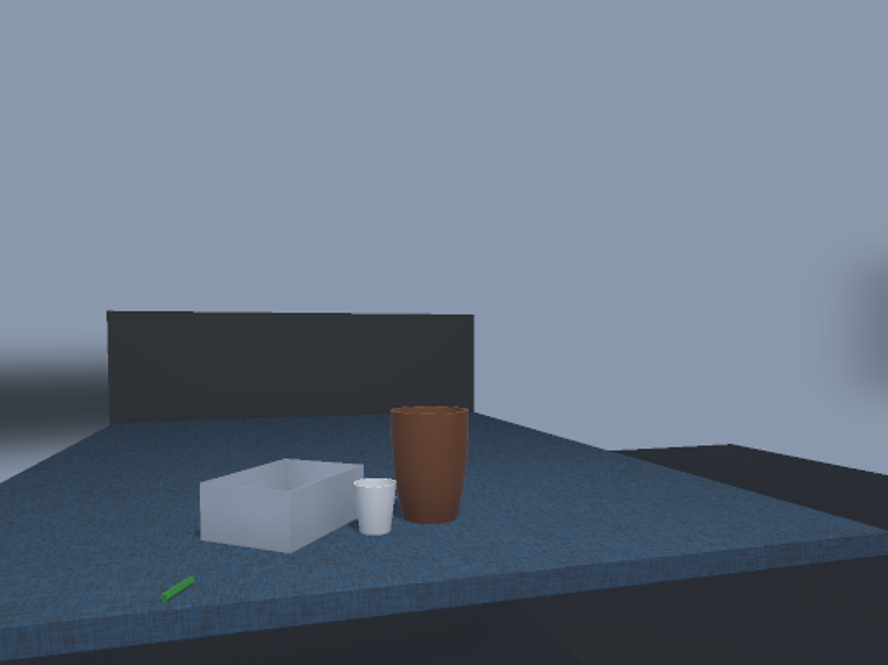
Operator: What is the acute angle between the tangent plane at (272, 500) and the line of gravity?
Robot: 1 deg.
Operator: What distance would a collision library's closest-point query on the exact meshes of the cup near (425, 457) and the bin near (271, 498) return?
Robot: 1.5 in.
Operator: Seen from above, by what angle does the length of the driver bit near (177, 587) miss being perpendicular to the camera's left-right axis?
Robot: 10 deg.
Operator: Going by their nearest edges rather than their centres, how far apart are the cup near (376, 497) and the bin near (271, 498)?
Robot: 0.8 in.
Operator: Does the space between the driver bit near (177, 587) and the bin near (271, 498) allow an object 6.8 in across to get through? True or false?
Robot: False.
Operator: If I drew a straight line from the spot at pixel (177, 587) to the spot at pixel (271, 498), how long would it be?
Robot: 5.4 in.
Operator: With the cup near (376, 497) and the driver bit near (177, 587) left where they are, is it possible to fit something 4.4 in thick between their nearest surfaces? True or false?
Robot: True.
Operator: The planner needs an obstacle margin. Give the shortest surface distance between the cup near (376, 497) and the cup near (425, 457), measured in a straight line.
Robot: 0.7 in.
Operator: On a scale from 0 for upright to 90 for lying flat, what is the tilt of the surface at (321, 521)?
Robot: 0 deg.
